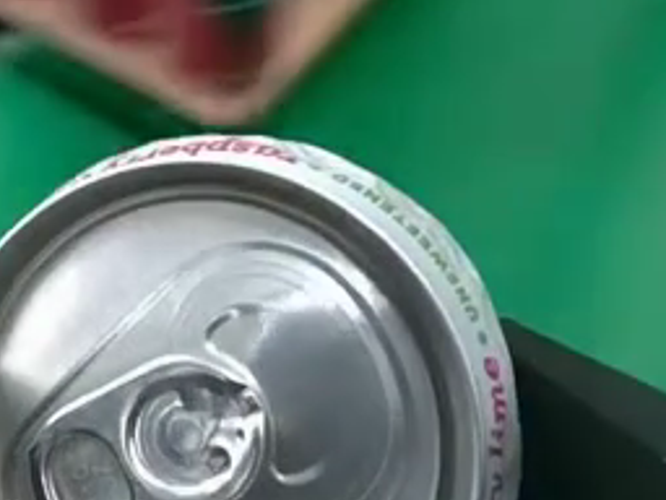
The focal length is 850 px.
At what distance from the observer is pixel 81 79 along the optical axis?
479mm

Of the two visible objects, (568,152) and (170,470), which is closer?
(170,470)

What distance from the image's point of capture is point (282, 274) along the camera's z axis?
0.283ft

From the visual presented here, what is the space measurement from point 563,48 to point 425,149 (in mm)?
126

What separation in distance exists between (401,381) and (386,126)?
41.2 centimetres

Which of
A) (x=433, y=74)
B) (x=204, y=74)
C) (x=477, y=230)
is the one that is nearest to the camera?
(x=204, y=74)

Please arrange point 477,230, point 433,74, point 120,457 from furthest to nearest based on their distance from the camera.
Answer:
point 433,74
point 477,230
point 120,457

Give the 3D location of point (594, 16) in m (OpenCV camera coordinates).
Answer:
(0.158, -0.146, 0.562)

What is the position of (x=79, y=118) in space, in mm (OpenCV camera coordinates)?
(-144, -75, 462)

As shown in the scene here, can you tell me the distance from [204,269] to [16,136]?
1.322 feet

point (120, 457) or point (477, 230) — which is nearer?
point (120, 457)

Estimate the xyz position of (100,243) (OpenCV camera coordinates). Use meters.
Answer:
(-0.025, -0.001, 0.088)

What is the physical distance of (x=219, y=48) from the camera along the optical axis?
0.397 meters

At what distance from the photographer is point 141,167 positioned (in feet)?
0.287

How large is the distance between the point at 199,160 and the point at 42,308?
2.3cm

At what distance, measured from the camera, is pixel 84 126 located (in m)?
0.460

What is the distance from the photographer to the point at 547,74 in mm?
529

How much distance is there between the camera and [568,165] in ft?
1.609

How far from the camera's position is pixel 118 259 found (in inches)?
3.44

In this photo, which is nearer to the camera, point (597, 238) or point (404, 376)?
point (404, 376)

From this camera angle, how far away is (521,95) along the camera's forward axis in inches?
20.32
